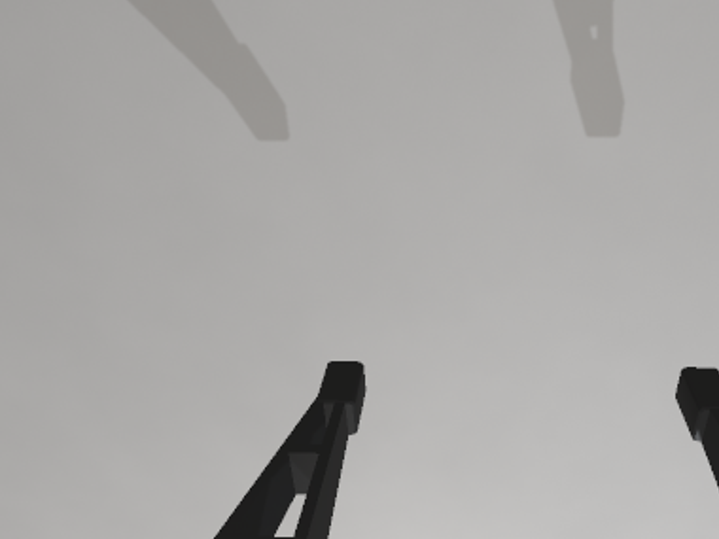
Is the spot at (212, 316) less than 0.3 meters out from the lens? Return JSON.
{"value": true}
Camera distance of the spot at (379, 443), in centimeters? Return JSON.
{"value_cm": 24.5}
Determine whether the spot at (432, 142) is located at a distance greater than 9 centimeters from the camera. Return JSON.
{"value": true}
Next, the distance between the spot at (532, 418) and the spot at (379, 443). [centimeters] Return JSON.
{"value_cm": 6.0}
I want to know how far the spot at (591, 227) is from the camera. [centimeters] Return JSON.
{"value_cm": 18.7}
